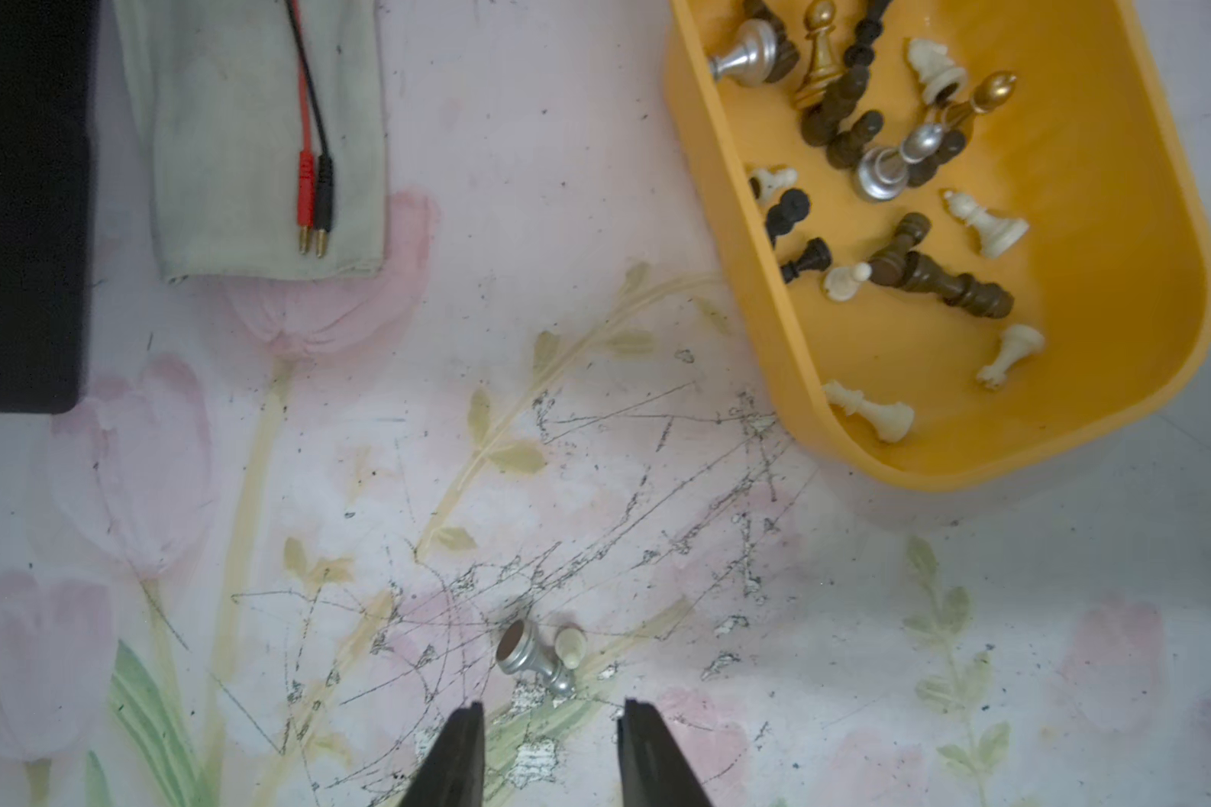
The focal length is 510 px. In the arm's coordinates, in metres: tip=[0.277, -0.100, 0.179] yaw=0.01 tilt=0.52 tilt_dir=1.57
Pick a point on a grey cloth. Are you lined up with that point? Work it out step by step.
Grey cloth: at (209, 55)
Going straight down, the gripper lands at: (552, 569)
Error right in the picture ≈ -0.159 m
Error up in the picture ≈ 0.227 m
Picture right, in the arm's axes = (cos(yaw), sin(yaw)) = (cos(0.01), sin(0.01)) = (1.000, 0.010)
Picture up, in the arm's axes = (-sin(yaw), cos(yaw)) = (-0.010, 1.000)
Move = error right × picture right + error up × picture up = -0.159 × (1.000, 0.010) + 0.227 × (-0.010, 1.000) = (-0.161, 0.225) m
New position = tip + move = (0.277, -0.100) + (-0.161, 0.225) = (0.116, 0.125) m
Distance to move = √((-0.161)² + 0.225²) = 0.277 m
Lined up (within 0.02 m)? 0.277 ≥ 0.02, so no
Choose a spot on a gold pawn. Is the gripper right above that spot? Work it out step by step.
Gold pawn: at (825, 71)
Going straight down, the gripper lands at: (552, 569)
Error right in the picture ≈ 0.128 m
Error up in the picture ≈ 0.221 m
Picture right, in the arm's axes = (cos(yaw), sin(yaw)) = (cos(0.01), sin(0.01)) = (1.000, 0.010)
Picture up, in the arm's axes = (-sin(yaw), cos(yaw)) = (-0.010, 1.000)
Move = error right × picture right + error up × picture up = 0.128 × (1.000, 0.010) + 0.221 × (-0.010, 1.000) = (0.126, 0.222) m
New position = tip + move = (0.277, -0.100) + (0.126, 0.222) = (0.403, 0.122) m
Distance to move = √(0.126² + 0.222²) = 0.255 m
Lined up (within 0.02 m)? 0.255 ≥ 0.02, so no
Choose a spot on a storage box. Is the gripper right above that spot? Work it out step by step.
Storage box: at (1075, 160)
Going straight down, the gripper lands at: (552, 569)
Error right in the picture ≈ 0.224 m
Error up in the picture ≈ 0.170 m
Picture right, in the arm's axes = (cos(yaw), sin(yaw)) = (cos(0.01), sin(0.01)) = (1.000, 0.010)
Picture up, in the arm's axes = (-sin(yaw), cos(yaw)) = (-0.010, 1.000)
Move = error right × picture right + error up × picture up = 0.224 × (1.000, 0.010) + 0.170 × (-0.010, 1.000) = (0.222, 0.172) m
New position = tip + move = (0.277, -0.100) + (0.222, 0.172) = (0.499, 0.072) m
Distance to move = √(0.222² + 0.172²) = 0.281 m
Lined up (within 0.02 m)? 0.281 ≥ 0.02, so no
